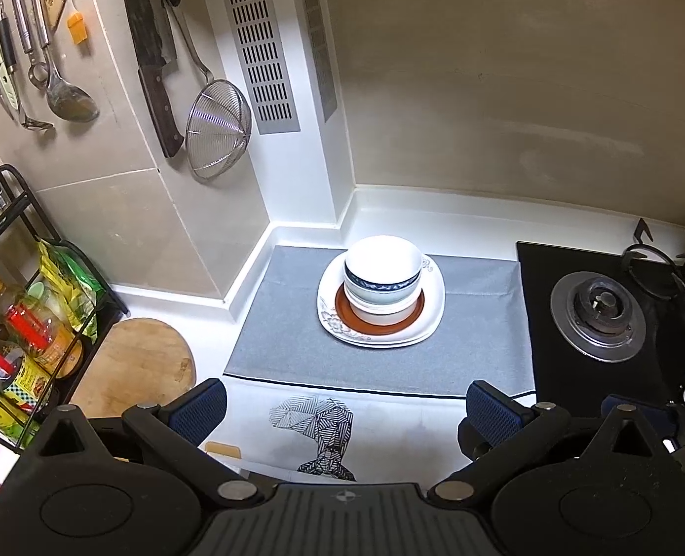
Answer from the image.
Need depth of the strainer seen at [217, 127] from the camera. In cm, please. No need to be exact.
47 centimeters
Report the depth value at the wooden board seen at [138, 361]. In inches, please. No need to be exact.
24 inches
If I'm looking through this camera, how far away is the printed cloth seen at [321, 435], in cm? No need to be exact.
48 centimeters
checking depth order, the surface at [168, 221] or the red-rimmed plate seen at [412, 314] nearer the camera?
The surface at [168, 221]
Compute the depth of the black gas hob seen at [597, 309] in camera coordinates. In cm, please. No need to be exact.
52 centimeters
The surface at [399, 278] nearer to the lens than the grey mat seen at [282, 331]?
Yes
